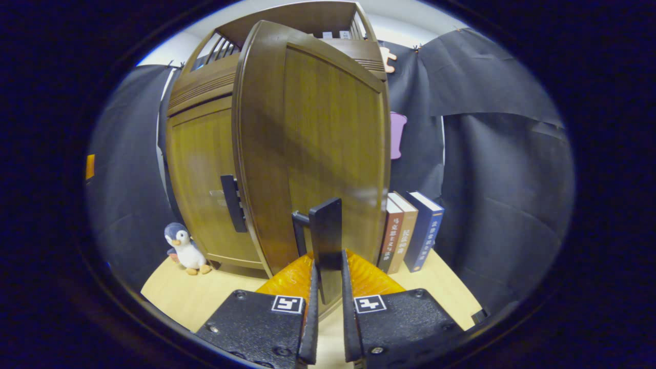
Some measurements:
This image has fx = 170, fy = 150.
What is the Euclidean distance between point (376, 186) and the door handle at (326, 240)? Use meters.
0.226 meters
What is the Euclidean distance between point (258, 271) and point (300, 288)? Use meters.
0.549 meters
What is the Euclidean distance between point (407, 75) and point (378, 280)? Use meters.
1.224 meters
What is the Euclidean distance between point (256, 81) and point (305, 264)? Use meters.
0.166 meters
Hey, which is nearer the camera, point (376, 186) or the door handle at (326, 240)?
the door handle at (326, 240)
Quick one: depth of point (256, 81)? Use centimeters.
9.4 centimeters
